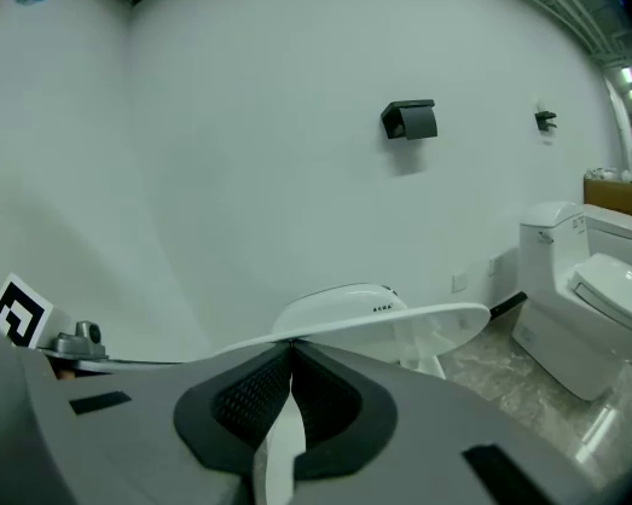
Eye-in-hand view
Question: Find a black fitting. Give the pixel, then the depth in centimeters.
Answer: (x=407, y=120), 49.6 cm

